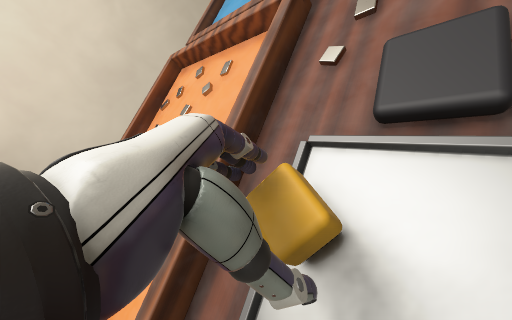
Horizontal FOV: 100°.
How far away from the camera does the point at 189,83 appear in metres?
0.675

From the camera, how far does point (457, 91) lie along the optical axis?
18.3cm

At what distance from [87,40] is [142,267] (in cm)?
181.8

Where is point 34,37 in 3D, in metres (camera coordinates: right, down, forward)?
(-1.220, -0.675, 1.183)

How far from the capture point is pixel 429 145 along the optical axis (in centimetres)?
18.1

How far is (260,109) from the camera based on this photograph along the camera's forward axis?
35.6 centimetres

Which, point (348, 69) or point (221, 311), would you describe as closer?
point (221, 311)

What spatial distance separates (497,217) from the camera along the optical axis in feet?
0.476

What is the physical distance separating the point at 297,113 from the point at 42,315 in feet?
1.068

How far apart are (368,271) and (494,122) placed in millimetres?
164

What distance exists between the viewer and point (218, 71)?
575 millimetres

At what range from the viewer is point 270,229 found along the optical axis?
189 millimetres

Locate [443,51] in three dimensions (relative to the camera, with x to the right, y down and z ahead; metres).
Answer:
(0.179, -0.103, 0.205)

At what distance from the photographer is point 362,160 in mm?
219

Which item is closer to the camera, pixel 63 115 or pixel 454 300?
pixel 454 300

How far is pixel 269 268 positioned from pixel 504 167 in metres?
0.185

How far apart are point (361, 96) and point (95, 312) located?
0.997 ft

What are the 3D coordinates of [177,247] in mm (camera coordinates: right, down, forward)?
(-101, 113, 278)

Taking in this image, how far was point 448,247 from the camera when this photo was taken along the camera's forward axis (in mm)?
153

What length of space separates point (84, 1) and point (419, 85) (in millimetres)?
1875

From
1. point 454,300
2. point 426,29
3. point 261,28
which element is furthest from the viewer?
point 261,28

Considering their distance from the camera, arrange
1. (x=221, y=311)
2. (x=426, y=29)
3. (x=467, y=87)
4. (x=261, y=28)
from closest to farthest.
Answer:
(x=467, y=87) → (x=426, y=29) → (x=221, y=311) → (x=261, y=28)
